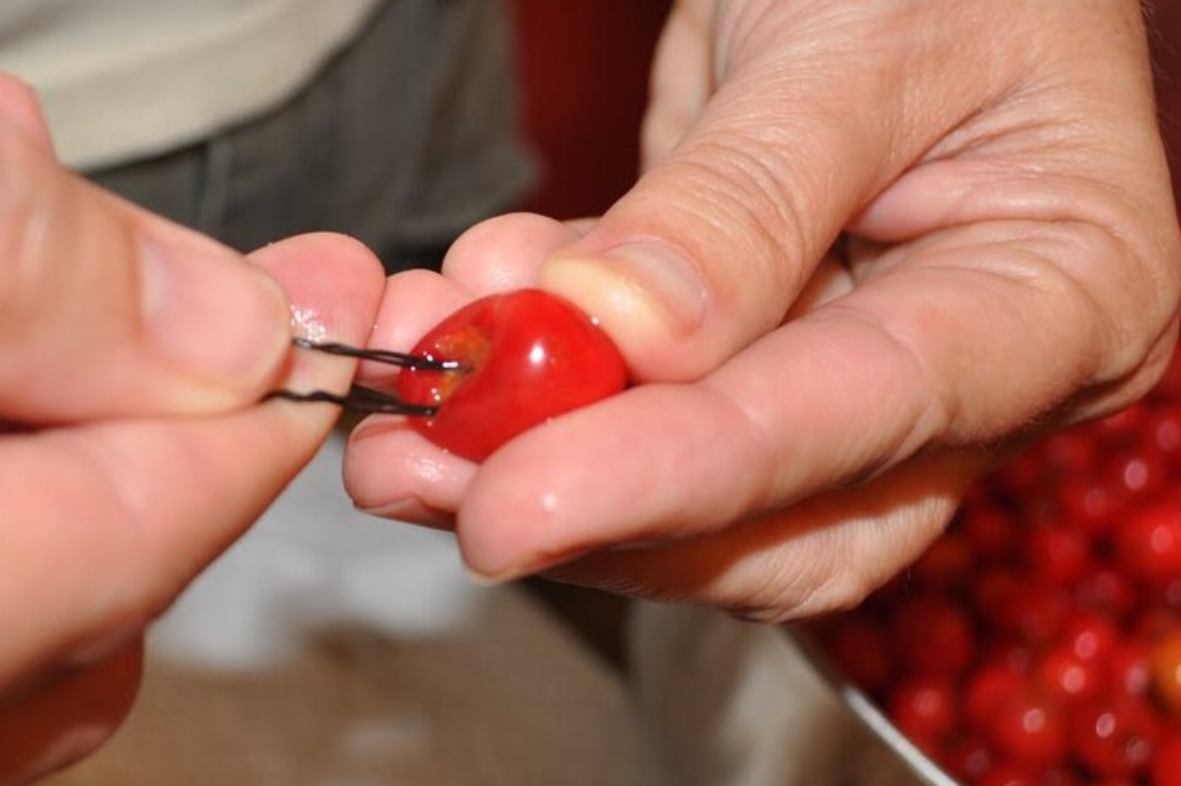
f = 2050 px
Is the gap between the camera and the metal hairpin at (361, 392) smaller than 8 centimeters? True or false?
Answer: False
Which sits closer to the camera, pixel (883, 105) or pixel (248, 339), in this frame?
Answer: pixel (248, 339)
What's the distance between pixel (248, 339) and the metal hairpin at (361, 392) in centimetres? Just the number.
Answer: 3
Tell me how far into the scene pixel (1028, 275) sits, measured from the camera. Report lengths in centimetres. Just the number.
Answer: 20
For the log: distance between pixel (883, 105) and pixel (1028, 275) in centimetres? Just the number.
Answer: 2
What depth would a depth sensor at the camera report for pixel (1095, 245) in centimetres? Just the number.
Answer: 20
